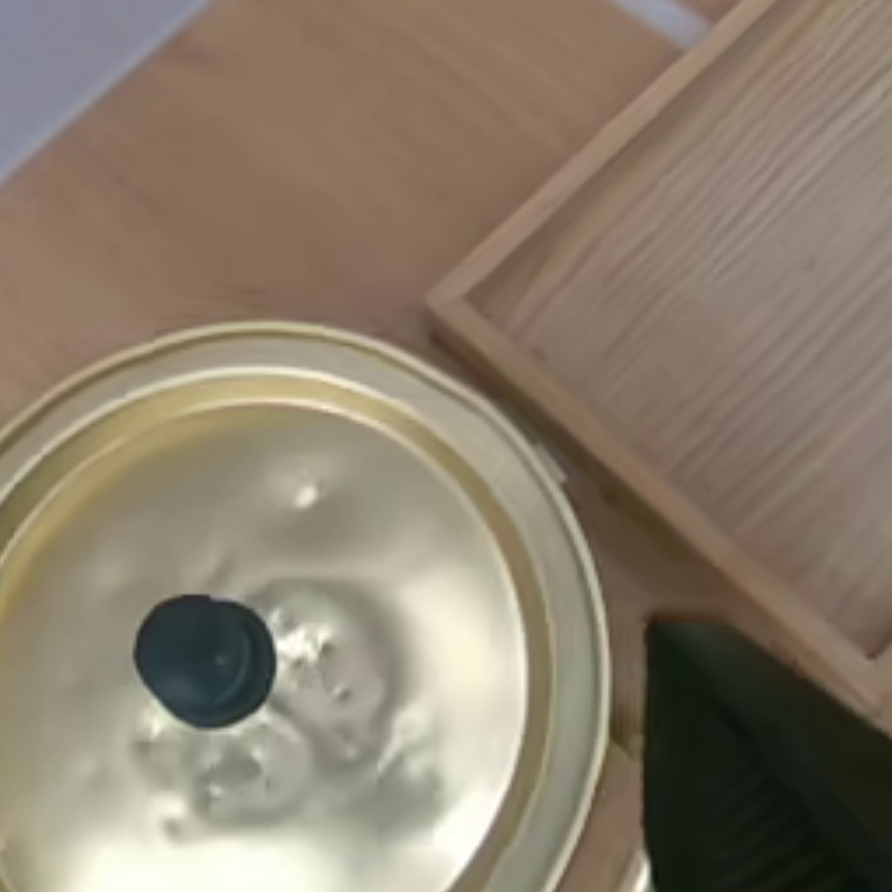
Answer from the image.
**Question:** How wide must the gripper open to fit around the small black knob seen at (204, 648) (millimetres)? Roughly is fine. Just the number.
**Answer:** 31

**Question:** Could you estimate how far the small black knob seen at (204, 648) is from the camera (millimetres)? Roughly is fine. Just the number.
**Answer:** 279

